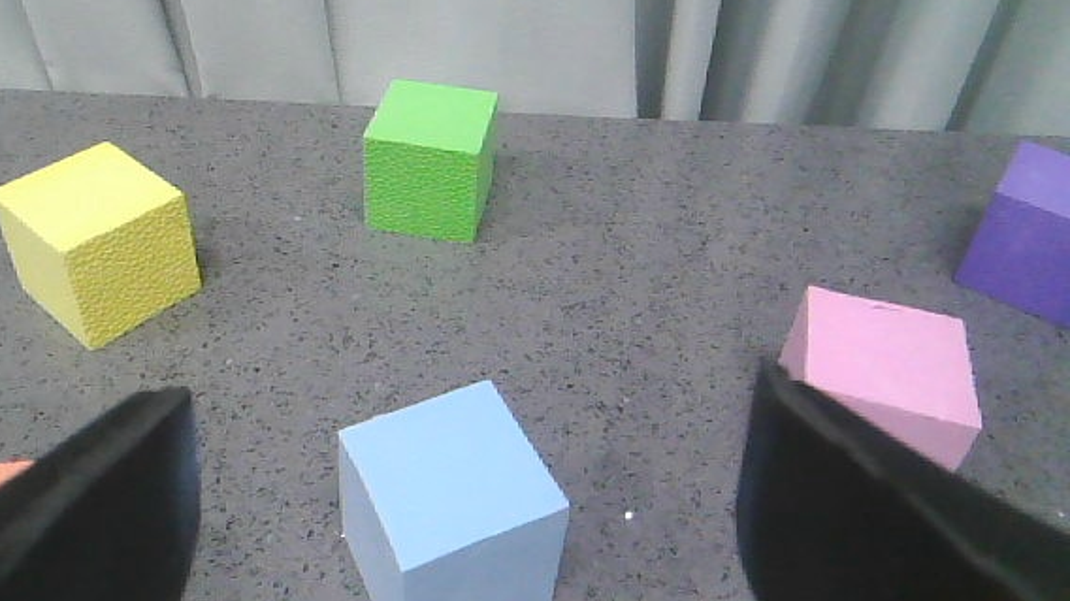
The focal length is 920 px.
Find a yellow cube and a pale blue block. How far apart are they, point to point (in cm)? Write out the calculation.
Yellow cube: pixel (97, 232), depth: about 39.7 cm
Pale blue block: pixel (453, 505), depth: about 29.8 cm
Gap across the image: about 17.7 cm
Depth gap = 39.7 - 29.8 = 9.9 cm
Distance = sqrt(gap across the image^2 + depth gap^2) = sqrt(17.7^2 + 9.9^2) = 20.3 cm
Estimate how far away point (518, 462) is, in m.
0.313
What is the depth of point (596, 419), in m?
0.408
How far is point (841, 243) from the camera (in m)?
0.514
